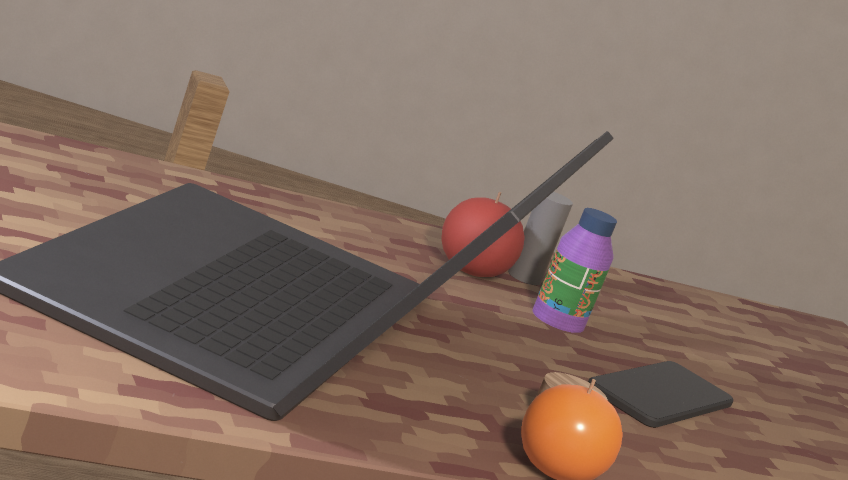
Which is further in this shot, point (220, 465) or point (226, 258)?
point (226, 258)

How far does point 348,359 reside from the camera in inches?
38.51

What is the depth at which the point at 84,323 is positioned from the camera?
3.363 ft

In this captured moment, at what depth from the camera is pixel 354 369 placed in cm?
112.7

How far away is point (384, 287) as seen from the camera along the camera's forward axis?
1.26m

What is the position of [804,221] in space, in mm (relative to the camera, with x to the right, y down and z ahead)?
(1119, -54, 4686)

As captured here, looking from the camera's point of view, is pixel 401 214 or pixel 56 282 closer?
pixel 56 282

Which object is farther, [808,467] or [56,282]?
[808,467]

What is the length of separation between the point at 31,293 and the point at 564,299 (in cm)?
49.1

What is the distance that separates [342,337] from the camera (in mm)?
1141

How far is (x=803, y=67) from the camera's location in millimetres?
4524

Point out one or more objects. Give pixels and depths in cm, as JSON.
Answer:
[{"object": "cylinder", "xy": [541, 238], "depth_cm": 142.9}, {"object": "phone", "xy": [661, 393], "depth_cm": 127.3}]

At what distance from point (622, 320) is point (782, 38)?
3.23 meters

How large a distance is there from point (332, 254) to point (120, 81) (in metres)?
3.21

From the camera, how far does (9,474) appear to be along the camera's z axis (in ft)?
8.20

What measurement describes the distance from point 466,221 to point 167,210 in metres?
0.27

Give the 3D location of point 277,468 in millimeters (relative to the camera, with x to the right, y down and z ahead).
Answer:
(-90, 140, 977)

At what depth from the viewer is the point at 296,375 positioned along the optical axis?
3.454 feet
